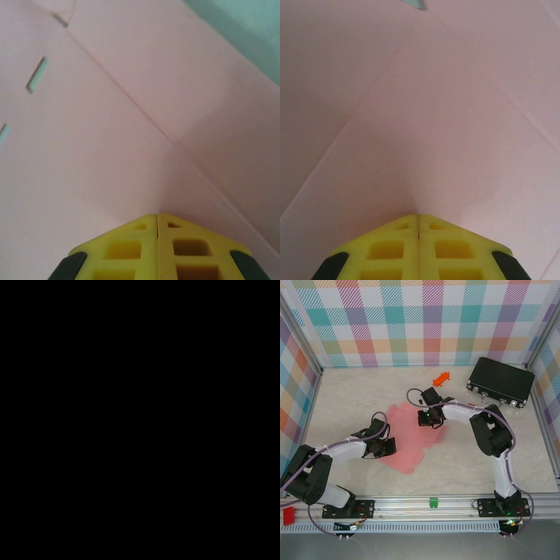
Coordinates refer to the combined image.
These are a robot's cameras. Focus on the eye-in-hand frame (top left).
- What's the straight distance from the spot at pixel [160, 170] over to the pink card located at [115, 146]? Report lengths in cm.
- 2.3 cm
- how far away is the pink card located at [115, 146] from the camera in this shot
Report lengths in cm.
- 10.2 cm
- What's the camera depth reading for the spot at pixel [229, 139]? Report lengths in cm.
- 8.1 cm
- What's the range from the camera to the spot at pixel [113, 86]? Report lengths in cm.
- 9.9 cm
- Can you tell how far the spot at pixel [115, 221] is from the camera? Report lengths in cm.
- 10.7 cm
